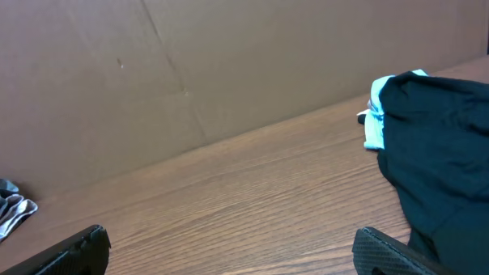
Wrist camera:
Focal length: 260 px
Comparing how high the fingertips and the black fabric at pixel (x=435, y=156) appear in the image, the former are lower.
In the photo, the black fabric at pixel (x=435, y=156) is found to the right of the gripper.
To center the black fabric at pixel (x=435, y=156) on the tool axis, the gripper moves 24.4 cm to the right and 7.1 cm down.
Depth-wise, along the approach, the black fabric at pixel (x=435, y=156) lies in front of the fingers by 20.7 cm.
